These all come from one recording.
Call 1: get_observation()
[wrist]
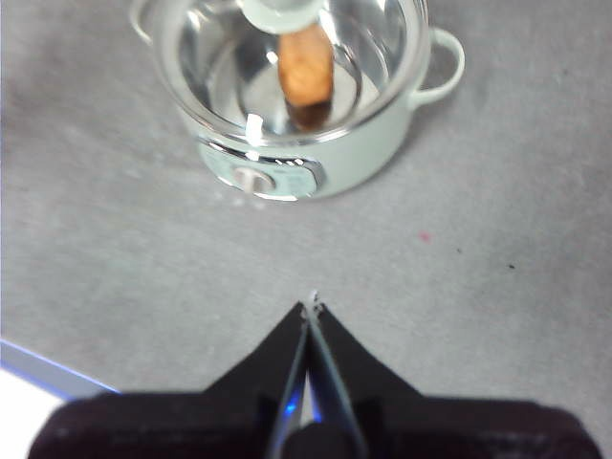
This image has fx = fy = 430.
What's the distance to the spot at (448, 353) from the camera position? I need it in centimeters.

The camera is separated from the spot at (448, 353) by 41.4 centimetres.

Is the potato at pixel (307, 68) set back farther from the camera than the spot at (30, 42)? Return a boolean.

False

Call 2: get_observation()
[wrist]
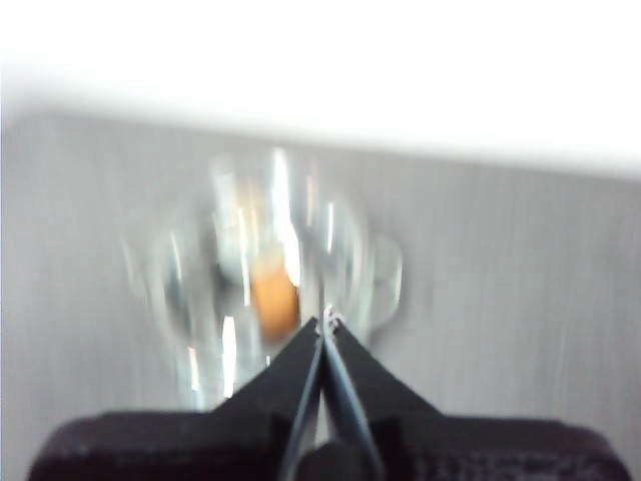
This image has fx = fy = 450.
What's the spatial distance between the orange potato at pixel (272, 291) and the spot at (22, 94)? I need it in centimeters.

Measured in 3D, the distance from the orange potato at pixel (272, 291) to the spot at (22, 94) is 79.3 centimetres.

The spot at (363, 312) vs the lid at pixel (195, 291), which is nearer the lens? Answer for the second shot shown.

Of the spot at (363, 312) and the lid at pixel (195, 291), the camera is closer to the spot at (363, 312).

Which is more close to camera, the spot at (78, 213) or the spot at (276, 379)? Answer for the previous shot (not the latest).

Checking the spot at (78, 213) against the spot at (276, 379), the one with less depth is the spot at (276, 379).

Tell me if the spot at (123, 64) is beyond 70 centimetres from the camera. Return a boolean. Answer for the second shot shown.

True

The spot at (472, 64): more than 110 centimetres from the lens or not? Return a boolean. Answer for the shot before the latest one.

False

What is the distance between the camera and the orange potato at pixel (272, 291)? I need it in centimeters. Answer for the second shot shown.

The orange potato at pixel (272, 291) is at a depth of 49.7 centimetres.

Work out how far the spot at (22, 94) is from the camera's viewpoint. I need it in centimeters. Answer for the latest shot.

In camera coordinates, the spot at (22, 94) has a depth of 92.6 centimetres.

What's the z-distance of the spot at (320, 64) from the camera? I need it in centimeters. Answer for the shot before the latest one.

The camera is separated from the spot at (320, 64) by 40.4 centimetres.

